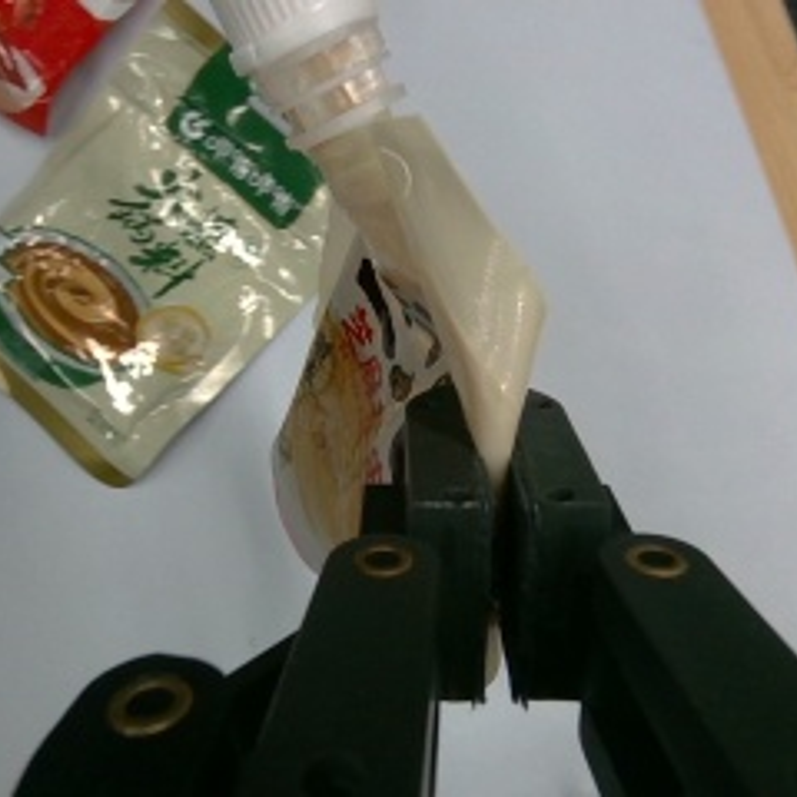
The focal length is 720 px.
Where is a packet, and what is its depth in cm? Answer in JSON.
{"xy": [137, 273], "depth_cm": 29.4}
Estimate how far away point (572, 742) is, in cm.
30.9
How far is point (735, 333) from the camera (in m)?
0.379
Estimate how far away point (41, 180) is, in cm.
29.8
